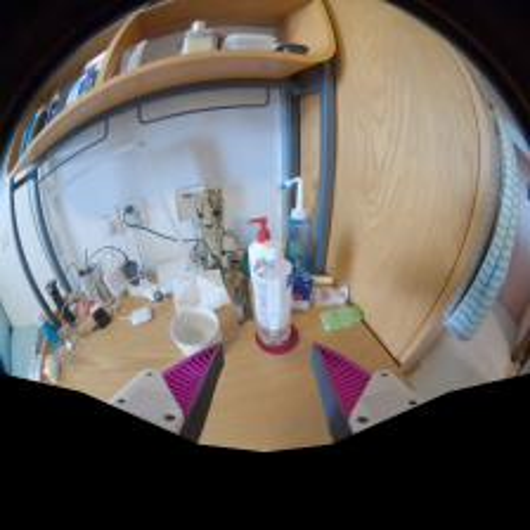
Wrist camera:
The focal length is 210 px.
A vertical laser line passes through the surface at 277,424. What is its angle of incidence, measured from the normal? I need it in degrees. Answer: 0
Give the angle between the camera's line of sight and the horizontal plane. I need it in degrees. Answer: 36
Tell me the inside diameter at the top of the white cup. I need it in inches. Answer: 3.3
